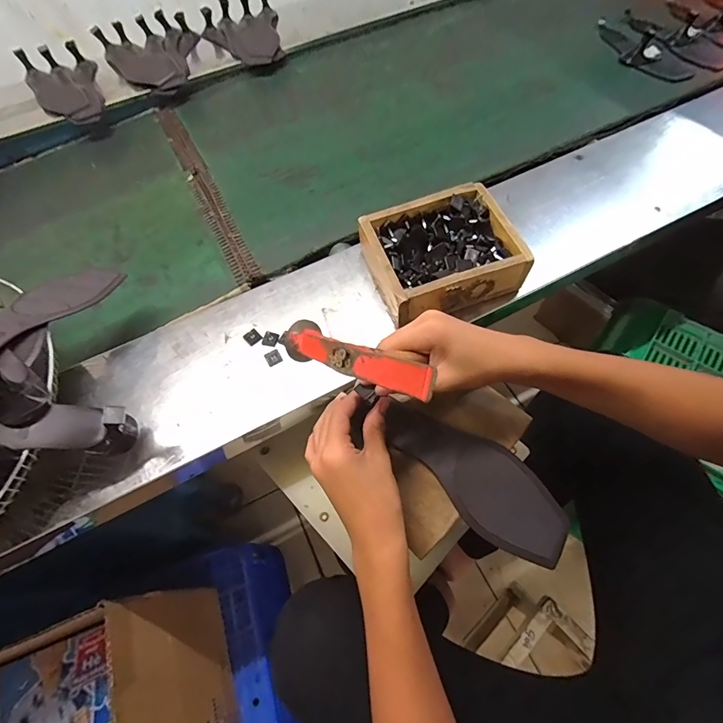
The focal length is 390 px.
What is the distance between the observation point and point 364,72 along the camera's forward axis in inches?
33.14

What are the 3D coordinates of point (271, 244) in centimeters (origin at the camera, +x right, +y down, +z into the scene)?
(-14.6, -18.9, 62.7)

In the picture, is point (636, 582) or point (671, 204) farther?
point (671, 204)

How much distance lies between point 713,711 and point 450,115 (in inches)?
37.25

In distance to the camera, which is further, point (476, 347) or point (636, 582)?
point (636, 582)

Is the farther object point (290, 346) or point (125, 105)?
point (125, 105)

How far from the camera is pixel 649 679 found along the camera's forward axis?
439mm

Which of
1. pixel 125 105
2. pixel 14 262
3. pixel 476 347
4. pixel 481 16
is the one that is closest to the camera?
pixel 476 347

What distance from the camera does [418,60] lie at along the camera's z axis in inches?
33.26

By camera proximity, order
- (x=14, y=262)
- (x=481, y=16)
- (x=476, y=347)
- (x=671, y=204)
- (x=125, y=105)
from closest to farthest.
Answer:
1. (x=476, y=347)
2. (x=671, y=204)
3. (x=14, y=262)
4. (x=125, y=105)
5. (x=481, y=16)

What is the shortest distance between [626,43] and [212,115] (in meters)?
0.865

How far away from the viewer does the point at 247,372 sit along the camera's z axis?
1.611ft

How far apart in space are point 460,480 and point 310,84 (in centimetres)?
84.9

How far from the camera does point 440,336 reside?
33.2cm

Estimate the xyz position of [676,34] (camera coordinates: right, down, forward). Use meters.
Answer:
(0.643, -0.668, 0.790)

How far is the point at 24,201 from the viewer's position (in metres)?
0.734

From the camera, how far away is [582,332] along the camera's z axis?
1.272m

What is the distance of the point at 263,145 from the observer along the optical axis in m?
0.733

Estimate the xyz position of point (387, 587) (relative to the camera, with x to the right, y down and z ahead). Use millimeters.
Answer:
(21, 180, 310)

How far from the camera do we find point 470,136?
0.727 meters

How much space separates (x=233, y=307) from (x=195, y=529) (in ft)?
2.236

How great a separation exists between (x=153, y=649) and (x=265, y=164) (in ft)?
2.598

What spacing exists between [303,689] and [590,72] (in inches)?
43.80
